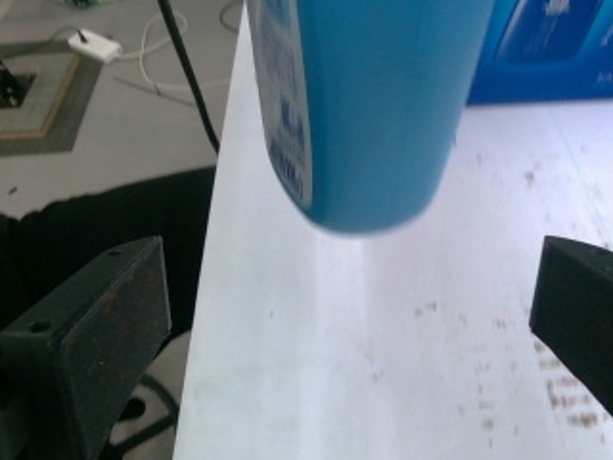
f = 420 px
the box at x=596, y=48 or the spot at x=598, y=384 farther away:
the box at x=596, y=48
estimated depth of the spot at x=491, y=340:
26 centimetres
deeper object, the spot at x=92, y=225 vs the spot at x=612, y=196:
the spot at x=92, y=225
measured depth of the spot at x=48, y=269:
42 centimetres
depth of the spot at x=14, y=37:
188 centimetres
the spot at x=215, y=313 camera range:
29 centimetres
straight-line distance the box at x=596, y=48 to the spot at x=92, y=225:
49 centimetres
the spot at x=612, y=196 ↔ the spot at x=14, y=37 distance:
237 centimetres
